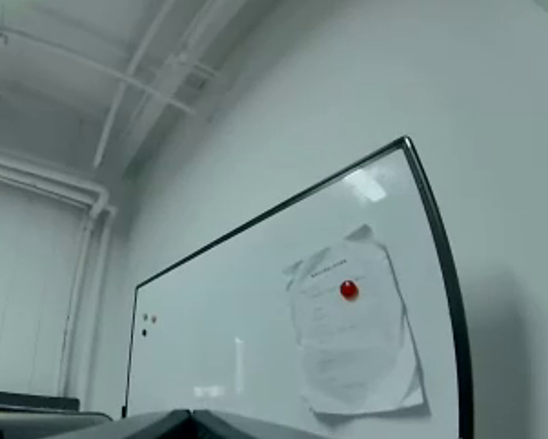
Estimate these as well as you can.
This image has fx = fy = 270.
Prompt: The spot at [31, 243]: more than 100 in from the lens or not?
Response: No.

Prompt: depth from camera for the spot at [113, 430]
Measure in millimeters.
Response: 68 mm.

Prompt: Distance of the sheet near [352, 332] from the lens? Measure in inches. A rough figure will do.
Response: 18 in.

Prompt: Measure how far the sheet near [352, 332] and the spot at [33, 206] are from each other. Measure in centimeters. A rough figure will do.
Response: 230 cm.

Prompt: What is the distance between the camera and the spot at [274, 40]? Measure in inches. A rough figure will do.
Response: 54 in.

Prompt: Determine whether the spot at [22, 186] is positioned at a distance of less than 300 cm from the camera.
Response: Yes.

